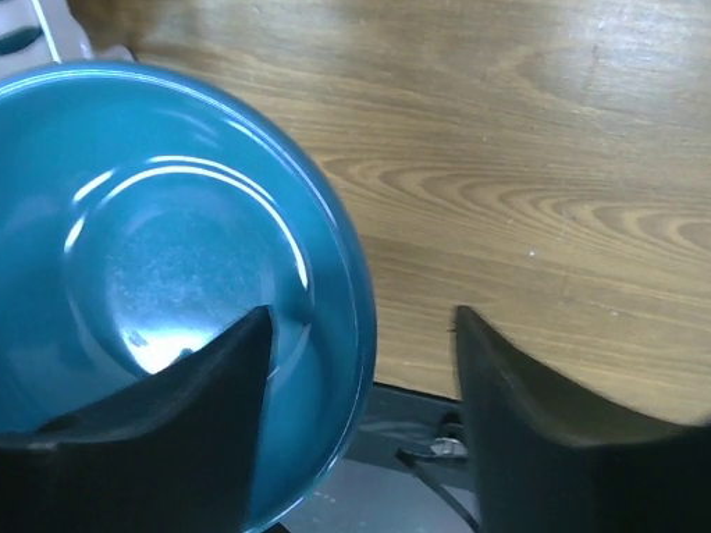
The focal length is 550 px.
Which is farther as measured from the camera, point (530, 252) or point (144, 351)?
point (530, 252)

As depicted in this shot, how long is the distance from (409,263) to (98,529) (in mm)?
263

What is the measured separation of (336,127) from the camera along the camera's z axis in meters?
0.267

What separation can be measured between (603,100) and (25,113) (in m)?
0.208

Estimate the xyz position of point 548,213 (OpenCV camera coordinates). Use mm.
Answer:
(98, -27, 270)

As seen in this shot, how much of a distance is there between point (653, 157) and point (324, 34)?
15.6 centimetres

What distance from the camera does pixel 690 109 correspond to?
0.710ft

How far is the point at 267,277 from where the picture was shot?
6.03 inches

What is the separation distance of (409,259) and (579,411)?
0.796ft

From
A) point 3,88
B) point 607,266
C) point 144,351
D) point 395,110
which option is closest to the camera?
point 3,88

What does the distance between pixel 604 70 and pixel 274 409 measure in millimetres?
183

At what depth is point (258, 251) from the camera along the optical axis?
151mm

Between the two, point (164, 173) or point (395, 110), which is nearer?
point (164, 173)

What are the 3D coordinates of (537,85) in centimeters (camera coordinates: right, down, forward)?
(7.8, -7.7, 22.7)

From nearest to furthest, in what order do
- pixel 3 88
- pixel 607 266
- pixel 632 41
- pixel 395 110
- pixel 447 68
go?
1. pixel 3 88
2. pixel 632 41
3. pixel 447 68
4. pixel 395 110
5. pixel 607 266

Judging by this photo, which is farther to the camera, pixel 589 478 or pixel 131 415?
pixel 131 415

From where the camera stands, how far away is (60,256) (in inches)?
6.14

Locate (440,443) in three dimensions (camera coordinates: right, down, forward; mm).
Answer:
(69, 143, 443)

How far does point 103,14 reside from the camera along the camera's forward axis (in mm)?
255

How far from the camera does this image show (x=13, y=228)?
5.74 inches

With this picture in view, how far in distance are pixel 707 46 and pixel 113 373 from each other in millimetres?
241

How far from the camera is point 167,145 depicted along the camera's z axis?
0.454 ft

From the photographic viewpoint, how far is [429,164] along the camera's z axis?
268 mm
